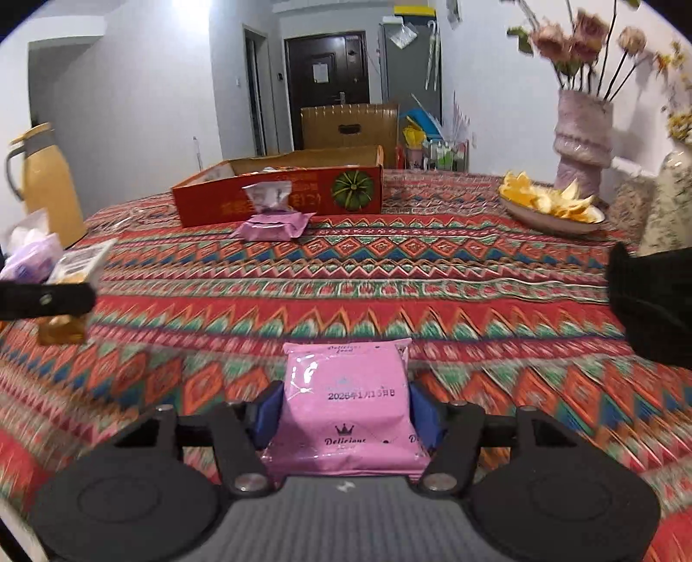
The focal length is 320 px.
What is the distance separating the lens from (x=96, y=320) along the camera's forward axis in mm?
269

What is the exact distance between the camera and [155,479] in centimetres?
4.9

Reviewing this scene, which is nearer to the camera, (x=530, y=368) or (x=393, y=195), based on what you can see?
(x=530, y=368)

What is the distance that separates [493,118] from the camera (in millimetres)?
1260

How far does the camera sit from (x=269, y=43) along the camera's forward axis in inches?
121.68

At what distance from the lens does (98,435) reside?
0.516 feet

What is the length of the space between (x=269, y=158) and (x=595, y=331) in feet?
2.072

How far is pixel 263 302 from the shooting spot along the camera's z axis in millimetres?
274

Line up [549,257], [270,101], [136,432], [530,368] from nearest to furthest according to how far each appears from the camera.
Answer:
[136,432]
[530,368]
[549,257]
[270,101]

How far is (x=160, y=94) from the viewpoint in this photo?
2121 mm

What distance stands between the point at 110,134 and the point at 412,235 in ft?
12.182

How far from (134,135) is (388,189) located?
326.8 centimetres

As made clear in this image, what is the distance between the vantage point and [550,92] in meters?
0.689

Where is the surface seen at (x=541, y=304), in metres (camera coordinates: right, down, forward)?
(0.169, -0.007, 0.244)

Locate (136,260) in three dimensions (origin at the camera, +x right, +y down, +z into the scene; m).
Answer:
(-0.301, -0.074, 0.383)

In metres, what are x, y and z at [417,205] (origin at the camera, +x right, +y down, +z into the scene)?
(0.104, -0.160, 0.458)

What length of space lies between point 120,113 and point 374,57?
3411 mm

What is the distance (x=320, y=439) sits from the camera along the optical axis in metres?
0.119

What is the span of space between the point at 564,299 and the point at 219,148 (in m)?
3.006

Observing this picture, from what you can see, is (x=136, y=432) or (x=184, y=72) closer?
(x=136, y=432)

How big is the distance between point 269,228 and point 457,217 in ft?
0.815

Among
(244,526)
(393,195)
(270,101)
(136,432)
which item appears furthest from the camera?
(270,101)

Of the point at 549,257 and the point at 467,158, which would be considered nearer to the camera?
the point at 549,257
